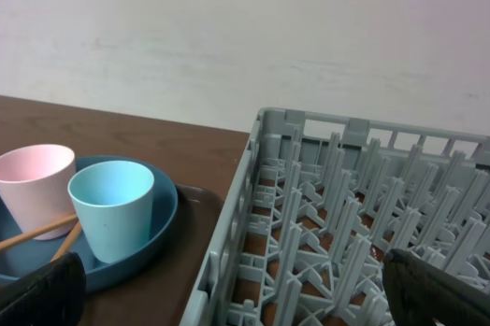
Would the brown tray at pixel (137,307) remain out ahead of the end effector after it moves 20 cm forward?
no

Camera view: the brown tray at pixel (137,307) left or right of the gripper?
Going by the photo, left.

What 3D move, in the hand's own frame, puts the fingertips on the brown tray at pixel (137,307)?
You'd move 8.0 cm to the left, 15.4 cm down and 12.0 cm forward.

